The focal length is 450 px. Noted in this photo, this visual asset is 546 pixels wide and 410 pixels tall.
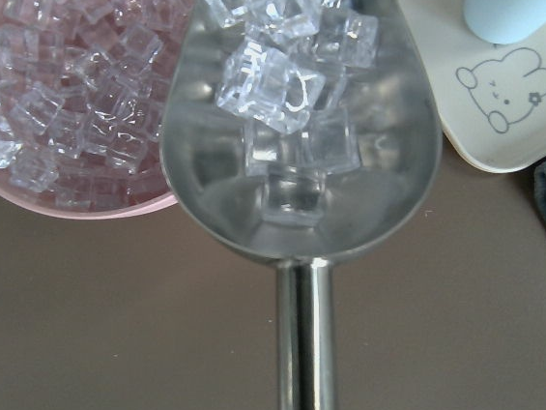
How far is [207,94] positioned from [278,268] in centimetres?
8.5

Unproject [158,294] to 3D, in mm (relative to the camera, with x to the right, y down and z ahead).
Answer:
(-83, 65, 324)

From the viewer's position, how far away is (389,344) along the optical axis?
12.13 inches

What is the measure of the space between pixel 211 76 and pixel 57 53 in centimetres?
17.7

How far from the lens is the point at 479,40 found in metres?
0.347

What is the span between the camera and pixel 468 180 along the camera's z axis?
1.078 ft

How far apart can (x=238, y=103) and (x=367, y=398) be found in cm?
22.6

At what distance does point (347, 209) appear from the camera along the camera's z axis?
0.159 meters

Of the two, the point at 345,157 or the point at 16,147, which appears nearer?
the point at 345,157

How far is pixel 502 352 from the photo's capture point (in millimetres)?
303

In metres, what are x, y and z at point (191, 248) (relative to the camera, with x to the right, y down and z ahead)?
(-0.060, 0.032, 0.329)

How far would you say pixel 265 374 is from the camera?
1.011 feet

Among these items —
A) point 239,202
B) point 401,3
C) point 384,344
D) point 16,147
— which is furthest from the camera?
point 401,3

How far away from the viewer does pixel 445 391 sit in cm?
30.0

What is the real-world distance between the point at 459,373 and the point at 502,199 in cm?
12.6

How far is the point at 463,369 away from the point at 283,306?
241 millimetres

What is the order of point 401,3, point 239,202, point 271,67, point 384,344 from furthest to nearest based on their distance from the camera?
point 401,3 → point 384,344 → point 271,67 → point 239,202

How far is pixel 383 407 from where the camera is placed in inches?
11.82

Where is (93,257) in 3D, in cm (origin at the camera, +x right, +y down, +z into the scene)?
(-13.4, 3.9, 33.2)

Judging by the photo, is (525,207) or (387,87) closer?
(387,87)

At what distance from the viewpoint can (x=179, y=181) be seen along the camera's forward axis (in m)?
0.151

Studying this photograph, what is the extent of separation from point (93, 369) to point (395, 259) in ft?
0.753

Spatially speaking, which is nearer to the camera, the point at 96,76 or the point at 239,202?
the point at 239,202
